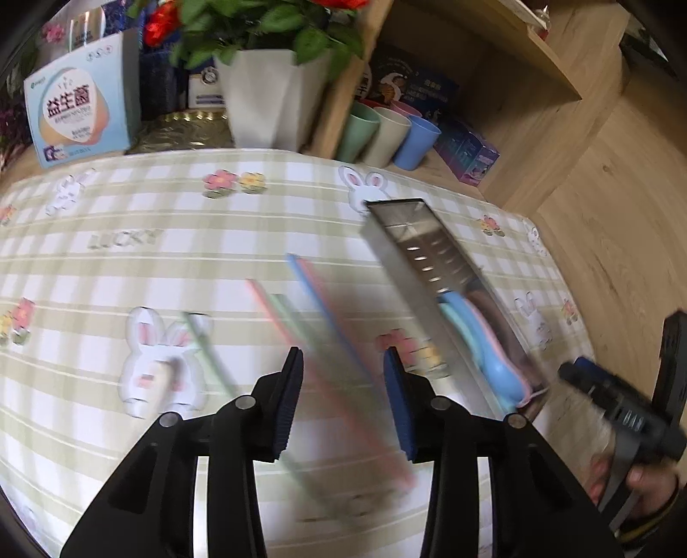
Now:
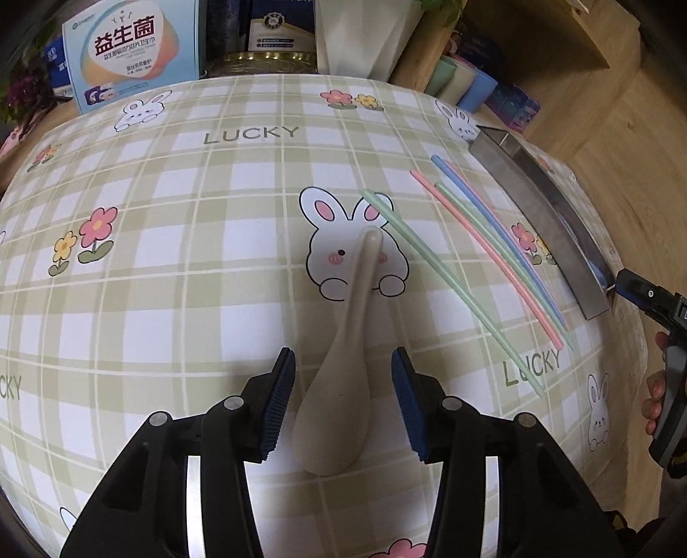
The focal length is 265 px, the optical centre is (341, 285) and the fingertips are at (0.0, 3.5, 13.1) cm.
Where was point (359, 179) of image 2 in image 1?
[183, 298]
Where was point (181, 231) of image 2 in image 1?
[59, 336]
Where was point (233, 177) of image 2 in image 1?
[93, 291]
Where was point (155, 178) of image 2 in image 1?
[54, 281]
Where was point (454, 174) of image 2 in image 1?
[305, 276]
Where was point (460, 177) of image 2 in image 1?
[312, 280]
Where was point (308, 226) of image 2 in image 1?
[126, 349]
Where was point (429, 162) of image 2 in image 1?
[283, 263]
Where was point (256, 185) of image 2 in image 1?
[104, 302]
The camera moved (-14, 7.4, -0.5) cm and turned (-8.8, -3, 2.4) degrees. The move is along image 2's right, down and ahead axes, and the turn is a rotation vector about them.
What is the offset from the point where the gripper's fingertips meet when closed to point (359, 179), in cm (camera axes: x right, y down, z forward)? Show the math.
Match in image 1: (183, 298)
Lens distortion: too large to triangulate
Depth by eye ≈ 21.1 cm
Right of the camera ≈ 1.5 cm
Down from the camera ≈ -9.0 cm
Offset = (right, down, depth) - fingertips = (1.5, -9.0, 21.1) - (0.0, 3.5, 13.1) = (1.5, -12.5, 8.0) cm
Would closing now pinch that exact spot? no
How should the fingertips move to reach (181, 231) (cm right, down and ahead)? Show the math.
Match in image 1: (59, 336)
Lens distortion: too large to triangulate
Depth by eye ≈ 15.5 cm
Right of the camera ≈ -11.0 cm
Down from the camera ≈ -3.7 cm
Offset = (right, down, depth) - fingertips = (-11.0, -3.7, 15.5) - (0.0, 3.5, 13.1) = (-11.0, -7.2, 2.4) cm
Would closing now pinch that exact spot? no
